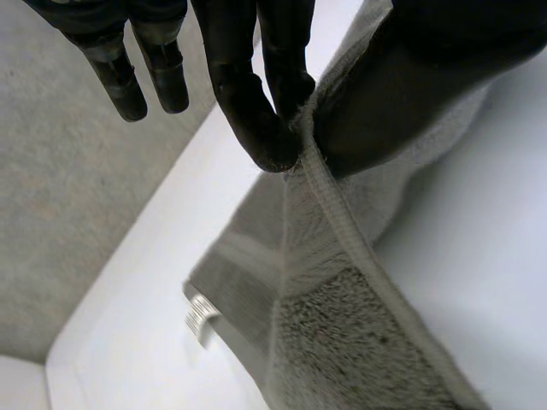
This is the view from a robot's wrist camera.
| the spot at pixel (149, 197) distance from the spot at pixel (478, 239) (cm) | 64.8 |
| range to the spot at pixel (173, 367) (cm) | 37.5 |
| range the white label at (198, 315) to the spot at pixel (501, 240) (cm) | 30.7 |
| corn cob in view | No |
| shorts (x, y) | Not in view |
